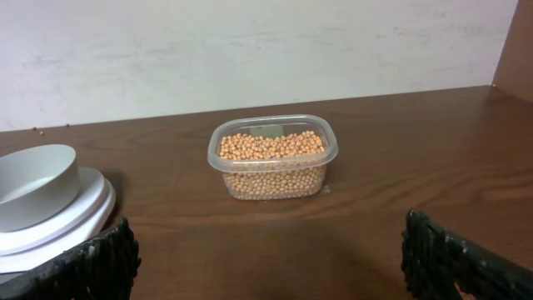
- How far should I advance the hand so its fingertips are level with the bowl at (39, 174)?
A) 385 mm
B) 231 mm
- B)
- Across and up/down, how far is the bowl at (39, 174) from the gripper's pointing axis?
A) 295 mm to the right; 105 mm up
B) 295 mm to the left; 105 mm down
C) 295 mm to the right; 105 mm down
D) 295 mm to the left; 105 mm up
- B)
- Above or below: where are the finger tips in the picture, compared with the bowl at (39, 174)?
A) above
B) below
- B)
